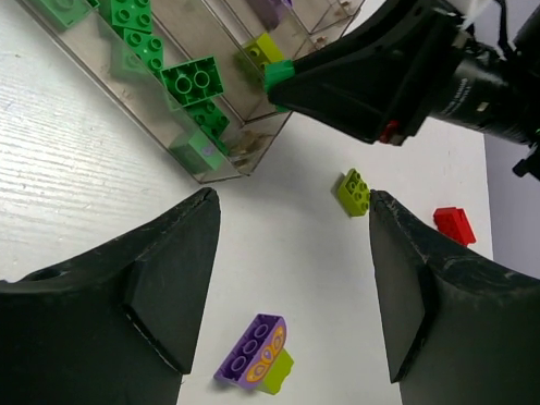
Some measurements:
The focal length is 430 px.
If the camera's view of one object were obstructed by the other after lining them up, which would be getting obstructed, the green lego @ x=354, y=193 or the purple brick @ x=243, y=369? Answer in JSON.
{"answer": "the green lego"}
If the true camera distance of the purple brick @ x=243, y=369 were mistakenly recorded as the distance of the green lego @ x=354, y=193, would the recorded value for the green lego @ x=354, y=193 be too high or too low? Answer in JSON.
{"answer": "too low"}
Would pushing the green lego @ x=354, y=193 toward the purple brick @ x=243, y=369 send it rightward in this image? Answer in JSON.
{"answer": "no"}
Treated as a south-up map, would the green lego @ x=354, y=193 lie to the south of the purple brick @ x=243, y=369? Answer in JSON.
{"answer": "yes"}
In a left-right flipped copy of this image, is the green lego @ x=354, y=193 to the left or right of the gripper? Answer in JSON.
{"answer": "left"}
